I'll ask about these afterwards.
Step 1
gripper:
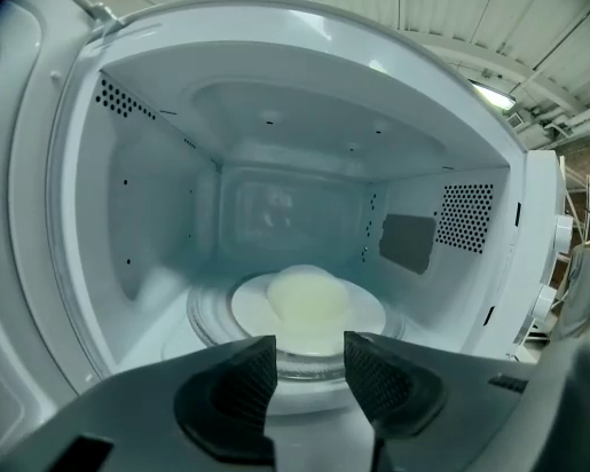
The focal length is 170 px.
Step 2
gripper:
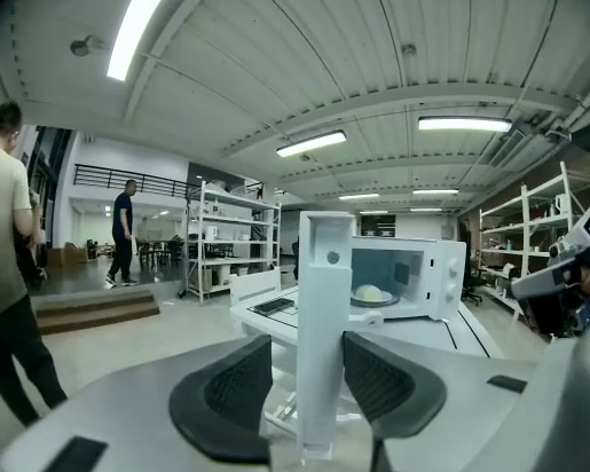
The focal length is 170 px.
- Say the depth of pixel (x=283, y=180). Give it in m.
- Its depth is about 4.645 m.
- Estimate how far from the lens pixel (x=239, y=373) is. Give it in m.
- Depth: 0.071 m.
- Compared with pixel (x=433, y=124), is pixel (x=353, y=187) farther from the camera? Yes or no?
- yes
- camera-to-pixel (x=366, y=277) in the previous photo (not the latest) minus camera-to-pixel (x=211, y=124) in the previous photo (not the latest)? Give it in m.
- by 0.165 m
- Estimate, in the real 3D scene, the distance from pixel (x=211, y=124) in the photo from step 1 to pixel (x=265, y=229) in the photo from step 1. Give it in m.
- approx 0.195 m
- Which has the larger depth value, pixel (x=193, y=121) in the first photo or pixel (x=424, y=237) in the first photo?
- The farther one is pixel (x=424, y=237) in the first photo.
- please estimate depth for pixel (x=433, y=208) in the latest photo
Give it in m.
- It's 3.633 m away.
